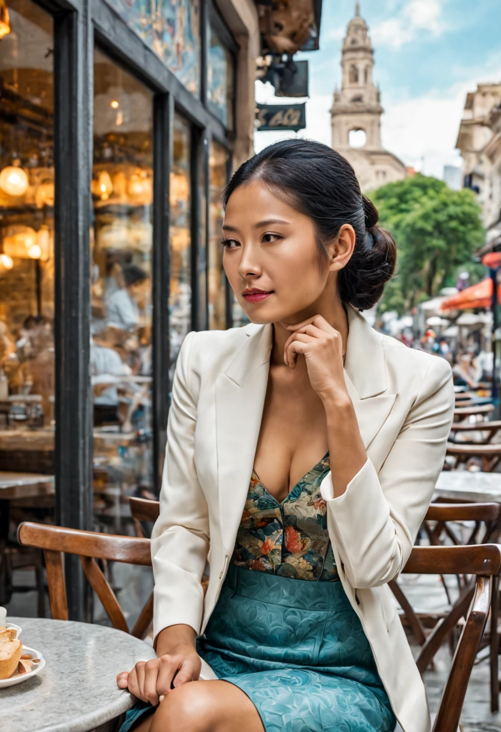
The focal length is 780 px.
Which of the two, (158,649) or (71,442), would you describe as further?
(71,442)

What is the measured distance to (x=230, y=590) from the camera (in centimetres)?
185

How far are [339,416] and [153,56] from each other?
3.87 meters

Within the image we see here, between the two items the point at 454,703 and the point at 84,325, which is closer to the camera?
the point at 454,703

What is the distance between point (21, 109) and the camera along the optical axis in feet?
14.9

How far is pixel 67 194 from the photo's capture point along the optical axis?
11.4 feet

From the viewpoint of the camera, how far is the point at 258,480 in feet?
6.06

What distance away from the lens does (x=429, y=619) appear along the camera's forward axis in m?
4.21

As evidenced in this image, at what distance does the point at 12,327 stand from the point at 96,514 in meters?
1.28

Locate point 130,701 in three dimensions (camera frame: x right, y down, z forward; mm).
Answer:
(-217, 606, 1409)

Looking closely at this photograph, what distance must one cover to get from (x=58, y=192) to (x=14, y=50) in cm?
92

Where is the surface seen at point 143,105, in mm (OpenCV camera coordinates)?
(-703, -1704, 5105)

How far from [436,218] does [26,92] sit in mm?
39079

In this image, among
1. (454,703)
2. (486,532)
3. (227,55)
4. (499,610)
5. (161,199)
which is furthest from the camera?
(227,55)

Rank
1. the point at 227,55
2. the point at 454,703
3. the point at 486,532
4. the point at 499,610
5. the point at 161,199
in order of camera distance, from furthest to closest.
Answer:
1. the point at 227,55
2. the point at 161,199
3. the point at 499,610
4. the point at 486,532
5. the point at 454,703

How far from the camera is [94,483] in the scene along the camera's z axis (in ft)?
13.7

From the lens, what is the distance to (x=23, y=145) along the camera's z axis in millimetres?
4715

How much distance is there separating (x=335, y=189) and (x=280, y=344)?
17.6 inches

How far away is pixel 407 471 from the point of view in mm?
1789

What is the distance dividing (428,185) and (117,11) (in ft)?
139

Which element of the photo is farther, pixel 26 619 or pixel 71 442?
pixel 71 442

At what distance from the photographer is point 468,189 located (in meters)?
42.4

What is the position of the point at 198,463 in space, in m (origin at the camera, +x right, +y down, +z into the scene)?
(-0.13, 0.24, 1.89)
